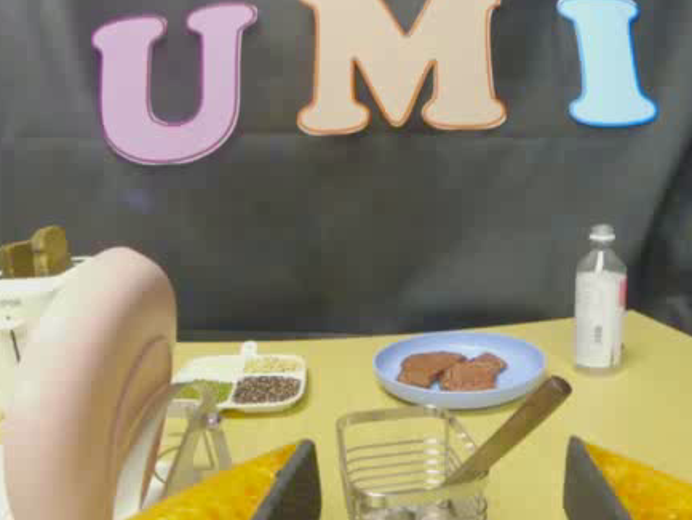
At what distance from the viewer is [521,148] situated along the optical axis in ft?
2.96

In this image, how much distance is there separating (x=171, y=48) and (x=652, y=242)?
100.5cm

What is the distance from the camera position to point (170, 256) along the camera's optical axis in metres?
0.91

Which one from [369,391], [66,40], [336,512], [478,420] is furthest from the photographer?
[66,40]

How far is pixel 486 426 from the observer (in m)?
0.48

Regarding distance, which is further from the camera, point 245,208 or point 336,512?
point 245,208

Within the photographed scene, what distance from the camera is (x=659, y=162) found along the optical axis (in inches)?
34.05

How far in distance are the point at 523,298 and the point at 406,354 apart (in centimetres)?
34.6

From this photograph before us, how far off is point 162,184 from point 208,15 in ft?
1.16

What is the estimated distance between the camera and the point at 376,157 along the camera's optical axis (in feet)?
2.96

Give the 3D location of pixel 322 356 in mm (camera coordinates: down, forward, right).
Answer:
(159, 752, -38)

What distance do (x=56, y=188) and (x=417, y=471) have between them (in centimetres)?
84.2

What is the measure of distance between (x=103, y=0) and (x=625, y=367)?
1120 millimetres

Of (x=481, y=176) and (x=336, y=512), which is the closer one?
(x=336, y=512)

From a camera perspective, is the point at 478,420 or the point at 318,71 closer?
the point at 478,420

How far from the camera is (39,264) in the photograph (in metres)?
0.54

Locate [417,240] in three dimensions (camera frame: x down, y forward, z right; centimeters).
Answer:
(-3.9, 92.8, 12.7)

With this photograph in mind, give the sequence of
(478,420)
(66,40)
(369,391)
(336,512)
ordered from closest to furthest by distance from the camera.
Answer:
(336,512) < (478,420) < (369,391) < (66,40)

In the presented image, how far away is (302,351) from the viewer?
30.57 inches

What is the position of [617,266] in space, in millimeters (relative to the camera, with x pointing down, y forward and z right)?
(10, 569, 324)

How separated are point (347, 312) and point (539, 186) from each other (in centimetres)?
44.2

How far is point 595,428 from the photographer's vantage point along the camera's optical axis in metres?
0.44

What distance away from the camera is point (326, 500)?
14.42 inches
